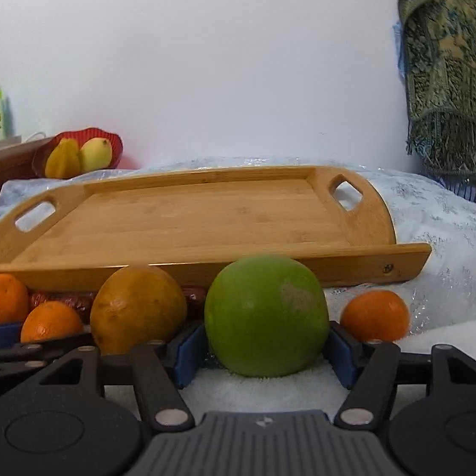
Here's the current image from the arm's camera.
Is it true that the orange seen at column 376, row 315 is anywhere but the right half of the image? no
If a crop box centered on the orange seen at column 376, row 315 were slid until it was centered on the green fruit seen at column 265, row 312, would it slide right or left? left
